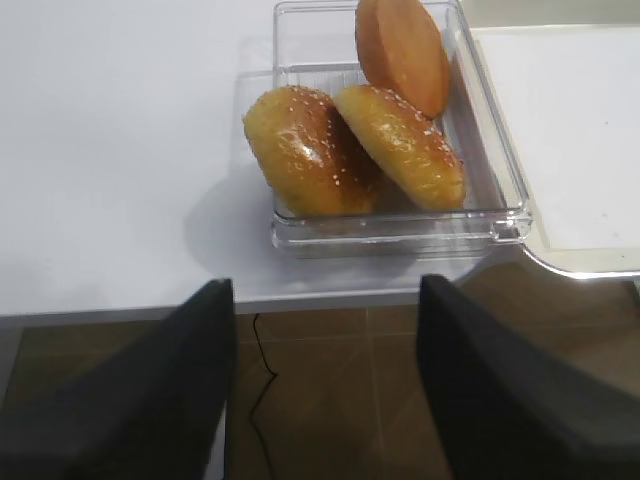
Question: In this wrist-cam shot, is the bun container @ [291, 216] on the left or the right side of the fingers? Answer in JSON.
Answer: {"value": "left"}

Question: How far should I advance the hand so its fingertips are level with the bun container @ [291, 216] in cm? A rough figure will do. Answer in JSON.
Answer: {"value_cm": 14}

